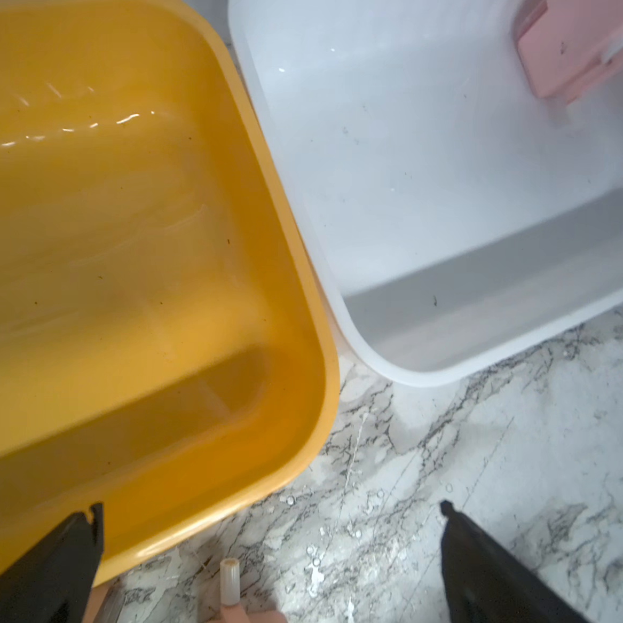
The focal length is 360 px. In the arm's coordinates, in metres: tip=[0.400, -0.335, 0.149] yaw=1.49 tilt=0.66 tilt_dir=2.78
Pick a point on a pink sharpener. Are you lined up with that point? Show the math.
Pink sharpener: at (582, 41)
Where the gripper would land if lowered straight down: (218, 450)
Gap right in the picture ≈ 0.253 m
Gap up in the picture ≈ 0.263 m
Picture right, in the arm's axes = (cos(yaw), sin(yaw)) = (cos(1.49), sin(1.49)) = (0.081, 0.997)
Picture up, in the arm's axes = (-sin(yaw), cos(yaw)) = (-0.997, 0.081)
Move = gap right × picture right + gap up × picture up = 0.253 × (0.081, 0.997) + 0.263 × (-0.997, 0.081) = (-0.242, 0.274) m
New position = tip + move = (0.400, -0.335) + (-0.242, 0.274) = (0.158, -0.061) m
Length of the move = √((-0.242)² + 0.274²) = 0.366 m
Lined up (within 0.02 m)? 0.366 ≥ 0.02, so no
